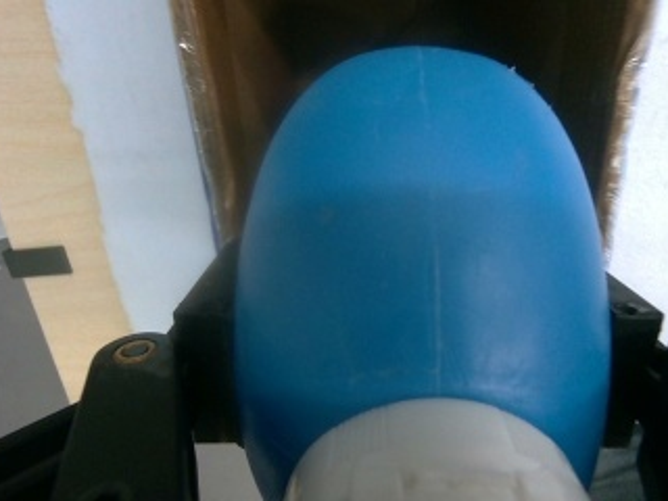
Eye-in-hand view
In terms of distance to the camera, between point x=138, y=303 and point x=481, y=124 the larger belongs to point x=138, y=303.
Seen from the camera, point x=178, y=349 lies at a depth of 3 in.
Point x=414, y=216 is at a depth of 3 in.
